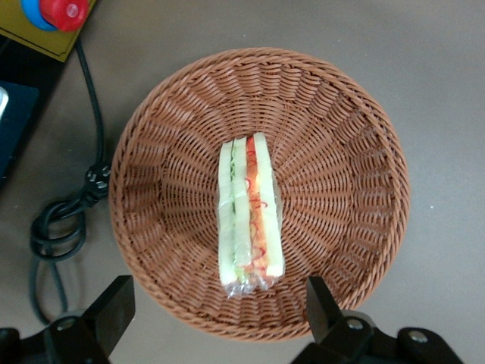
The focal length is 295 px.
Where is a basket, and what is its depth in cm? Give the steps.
Pixel: (341, 151)
Edges: (126, 260), (392, 127)
Span in the image = √((392 − 126)² + (260 − 127)²) = 297 px
True span ≈ 29.1 cm
Distance = focal length × true span / span in the image = 295 × 29.1 / 297 = 28.9 cm
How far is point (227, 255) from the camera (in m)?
0.227
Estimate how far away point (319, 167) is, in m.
0.315
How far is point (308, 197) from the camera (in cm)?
31.7
